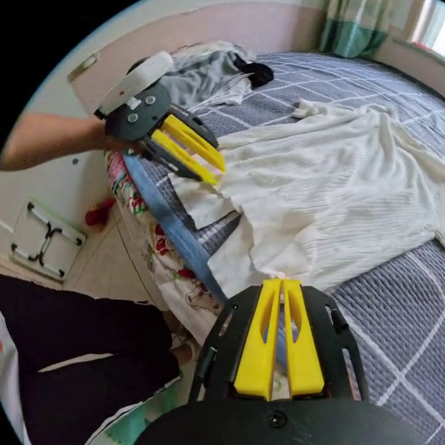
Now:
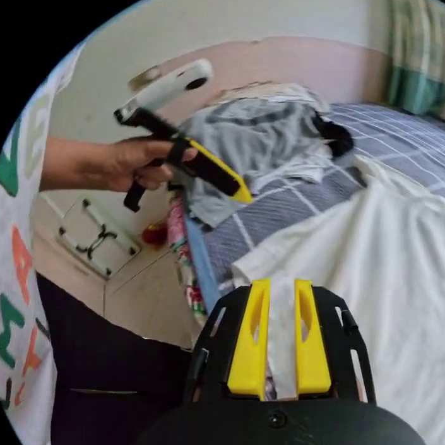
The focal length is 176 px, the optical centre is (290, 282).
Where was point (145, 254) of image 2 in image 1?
[91, 239]
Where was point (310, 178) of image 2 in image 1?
[233, 102]
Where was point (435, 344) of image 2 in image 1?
[365, 186]
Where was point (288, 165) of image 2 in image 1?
[212, 97]
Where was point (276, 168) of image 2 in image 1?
[201, 101]
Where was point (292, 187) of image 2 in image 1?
[216, 110]
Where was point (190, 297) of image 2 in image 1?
[131, 206]
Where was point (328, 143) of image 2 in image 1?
[248, 76]
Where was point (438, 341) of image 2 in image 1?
[367, 184]
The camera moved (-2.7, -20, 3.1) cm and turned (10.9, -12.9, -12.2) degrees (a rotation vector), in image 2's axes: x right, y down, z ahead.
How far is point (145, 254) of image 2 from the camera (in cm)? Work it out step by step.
In image 1: (91, 239)
Lens distortion: too large to triangulate
Estimated depth ≈ 111.0 cm
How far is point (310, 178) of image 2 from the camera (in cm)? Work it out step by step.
In image 1: (233, 102)
Lens distortion: too large to triangulate
Estimated depth ≈ 42.3 cm
